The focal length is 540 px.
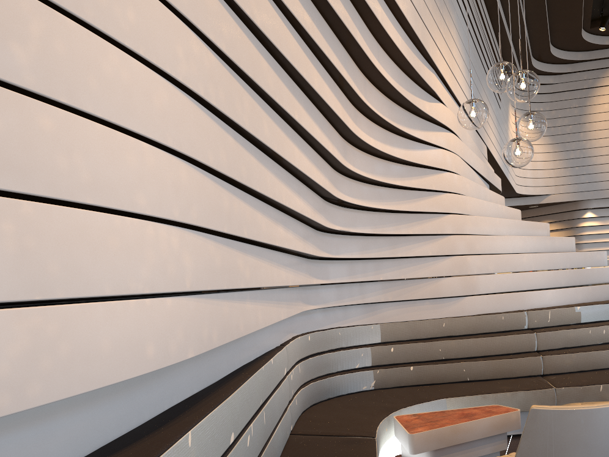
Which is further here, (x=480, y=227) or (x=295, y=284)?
(x=480, y=227)

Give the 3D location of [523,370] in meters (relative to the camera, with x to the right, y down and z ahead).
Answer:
(1.83, 1.18, 4.42)

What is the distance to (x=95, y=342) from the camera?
1028 millimetres

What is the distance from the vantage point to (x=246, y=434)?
1.96 meters

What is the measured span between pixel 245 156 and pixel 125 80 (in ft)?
2.47

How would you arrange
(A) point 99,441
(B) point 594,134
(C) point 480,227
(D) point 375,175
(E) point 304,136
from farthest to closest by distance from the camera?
(B) point 594,134, (C) point 480,227, (D) point 375,175, (E) point 304,136, (A) point 99,441

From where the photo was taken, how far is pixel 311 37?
8.15 ft

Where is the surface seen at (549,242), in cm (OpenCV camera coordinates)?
(259, 15, 573)

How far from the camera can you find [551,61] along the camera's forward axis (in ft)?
38.5

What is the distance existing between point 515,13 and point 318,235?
736 centimetres

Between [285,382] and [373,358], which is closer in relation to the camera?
[285,382]

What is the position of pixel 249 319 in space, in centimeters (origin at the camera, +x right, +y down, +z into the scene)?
(-22, 35, 209)

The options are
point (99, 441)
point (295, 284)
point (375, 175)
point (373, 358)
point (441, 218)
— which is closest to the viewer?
point (99, 441)

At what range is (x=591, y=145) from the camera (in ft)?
38.5

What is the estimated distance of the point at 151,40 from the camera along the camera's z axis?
4.33 feet

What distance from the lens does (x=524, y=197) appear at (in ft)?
39.0

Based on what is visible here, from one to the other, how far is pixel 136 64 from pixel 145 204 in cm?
31

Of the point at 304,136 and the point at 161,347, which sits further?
the point at 304,136

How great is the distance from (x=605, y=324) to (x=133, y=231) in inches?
195

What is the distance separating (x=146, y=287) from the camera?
1.21m

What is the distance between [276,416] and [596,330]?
3.54 meters

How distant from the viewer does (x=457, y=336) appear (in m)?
4.68

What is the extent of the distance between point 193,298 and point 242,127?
26.1 inches
